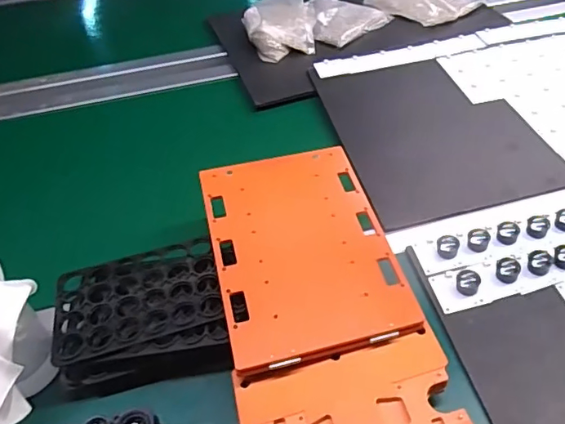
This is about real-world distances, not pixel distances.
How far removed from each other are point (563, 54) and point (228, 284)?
640 mm

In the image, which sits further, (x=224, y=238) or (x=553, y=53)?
(x=553, y=53)

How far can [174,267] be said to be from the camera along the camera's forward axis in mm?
486

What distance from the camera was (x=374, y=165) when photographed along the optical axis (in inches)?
25.07

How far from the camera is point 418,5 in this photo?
0.88 m

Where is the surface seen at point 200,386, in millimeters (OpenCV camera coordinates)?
(-72, 154, 460)

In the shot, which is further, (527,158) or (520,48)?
(520,48)

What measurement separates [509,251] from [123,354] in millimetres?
376

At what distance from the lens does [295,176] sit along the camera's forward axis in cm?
53.7

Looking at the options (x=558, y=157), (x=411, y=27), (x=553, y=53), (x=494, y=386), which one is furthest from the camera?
(x=411, y=27)

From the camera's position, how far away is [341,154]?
561 millimetres

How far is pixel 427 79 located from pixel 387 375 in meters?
0.49

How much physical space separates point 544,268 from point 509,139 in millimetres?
222

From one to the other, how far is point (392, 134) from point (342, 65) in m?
0.18

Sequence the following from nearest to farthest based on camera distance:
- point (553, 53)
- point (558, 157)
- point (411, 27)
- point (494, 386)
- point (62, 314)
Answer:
point (494, 386), point (62, 314), point (558, 157), point (553, 53), point (411, 27)

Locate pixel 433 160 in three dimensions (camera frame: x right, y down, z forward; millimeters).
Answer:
(196, -66, 637)

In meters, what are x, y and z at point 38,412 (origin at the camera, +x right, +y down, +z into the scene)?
(-0.205, 0.170, 0.451)

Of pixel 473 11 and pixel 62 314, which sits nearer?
pixel 62 314

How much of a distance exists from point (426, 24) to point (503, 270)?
53.2 centimetres

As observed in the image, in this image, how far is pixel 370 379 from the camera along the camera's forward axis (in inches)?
15.75

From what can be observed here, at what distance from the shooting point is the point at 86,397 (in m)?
0.45

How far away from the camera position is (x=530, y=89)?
0.69m

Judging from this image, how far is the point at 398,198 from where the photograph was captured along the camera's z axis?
59.0 centimetres
